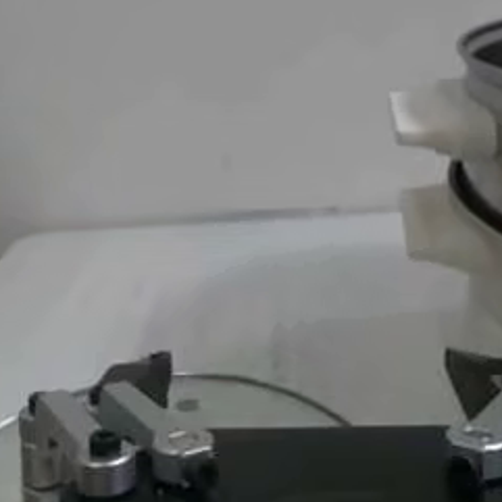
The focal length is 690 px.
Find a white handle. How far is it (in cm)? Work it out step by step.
Position in the image: (442, 121)
Opposite edges: (392, 118), (492, 118)
Size in the image = 492 - 392 = 100 px
Actual size ≈ 4.8 cm
Depth = focal length * actual size / size in the image = 690 * 4.8 / 100 = 33.1 cm
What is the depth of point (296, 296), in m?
0.563
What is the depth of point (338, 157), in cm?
69.5
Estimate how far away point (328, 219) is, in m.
0.698
